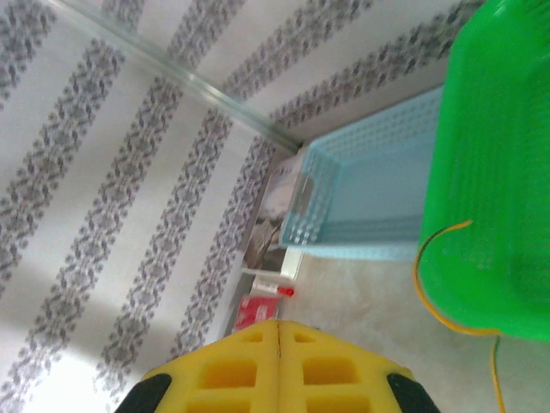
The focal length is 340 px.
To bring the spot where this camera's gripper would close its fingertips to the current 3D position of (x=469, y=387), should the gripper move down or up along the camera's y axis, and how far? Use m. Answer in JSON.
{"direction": "down", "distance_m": 0.141}

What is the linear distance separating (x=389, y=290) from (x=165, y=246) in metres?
0.489

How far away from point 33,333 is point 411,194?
0.700 meters

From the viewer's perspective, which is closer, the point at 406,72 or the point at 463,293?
the point at 463,293

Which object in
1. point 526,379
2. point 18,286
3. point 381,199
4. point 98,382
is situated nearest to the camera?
point 526,379

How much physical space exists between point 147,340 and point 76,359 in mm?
132

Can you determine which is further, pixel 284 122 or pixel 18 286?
pixel 284 122

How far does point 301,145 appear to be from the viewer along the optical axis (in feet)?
2.940

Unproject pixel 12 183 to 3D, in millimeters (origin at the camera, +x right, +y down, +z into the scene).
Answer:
(-476, -48, 606)

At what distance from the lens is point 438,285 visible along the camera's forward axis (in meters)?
0.303

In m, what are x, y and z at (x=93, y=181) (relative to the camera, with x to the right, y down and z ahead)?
(-0.365, -0.058, 0.674)

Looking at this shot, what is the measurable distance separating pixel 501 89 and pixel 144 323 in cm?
73.7

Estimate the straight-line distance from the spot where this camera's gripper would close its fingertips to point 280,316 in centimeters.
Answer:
56.9

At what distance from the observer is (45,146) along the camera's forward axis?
63.4 centimetres

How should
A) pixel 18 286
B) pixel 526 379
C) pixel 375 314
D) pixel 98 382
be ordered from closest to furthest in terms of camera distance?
1. pixel 526 379
2. pixel 375 314
3. pixel 18 286
4. pixel 98 382

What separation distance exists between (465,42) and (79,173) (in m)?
0.678

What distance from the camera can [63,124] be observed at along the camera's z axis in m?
0.650

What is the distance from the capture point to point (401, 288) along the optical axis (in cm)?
44.4

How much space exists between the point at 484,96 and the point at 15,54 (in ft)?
2.524

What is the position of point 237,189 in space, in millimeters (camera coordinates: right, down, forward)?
(-93, -50, 837)

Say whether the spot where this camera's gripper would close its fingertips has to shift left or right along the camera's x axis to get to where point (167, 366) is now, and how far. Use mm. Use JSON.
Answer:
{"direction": "left", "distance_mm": 22}

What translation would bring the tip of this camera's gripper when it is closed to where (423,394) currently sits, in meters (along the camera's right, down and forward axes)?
(0.025, -0.003, -0.035)

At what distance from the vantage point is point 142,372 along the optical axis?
0.705m

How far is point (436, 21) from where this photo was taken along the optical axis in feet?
1.494

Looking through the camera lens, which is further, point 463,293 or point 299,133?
point 299,133

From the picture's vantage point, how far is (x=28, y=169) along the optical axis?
0.619m

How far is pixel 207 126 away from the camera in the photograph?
80.1 centimetres
